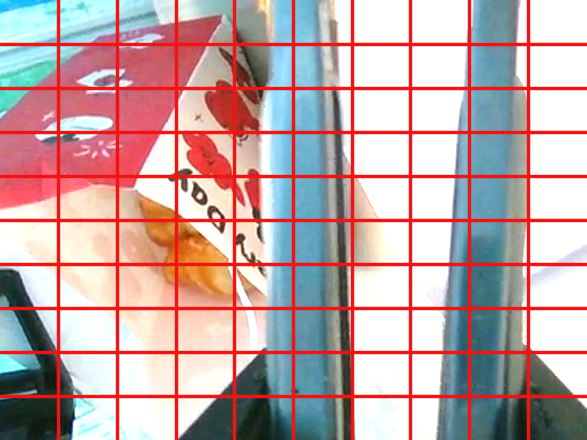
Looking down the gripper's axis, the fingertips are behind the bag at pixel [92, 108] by 10.6 inches.
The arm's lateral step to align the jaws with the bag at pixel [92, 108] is 7.2 inches left.
